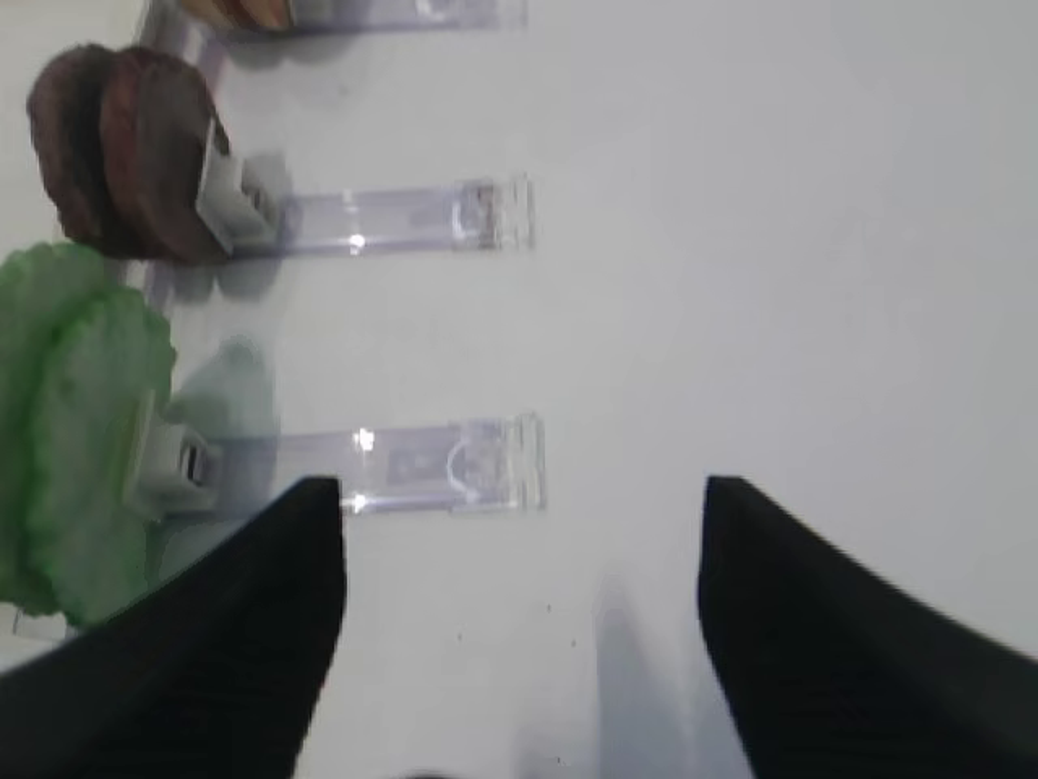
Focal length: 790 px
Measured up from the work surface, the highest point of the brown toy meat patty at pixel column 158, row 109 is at 3.6 inches.
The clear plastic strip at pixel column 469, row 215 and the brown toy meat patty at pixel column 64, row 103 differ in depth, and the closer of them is the brown toy meat patty.
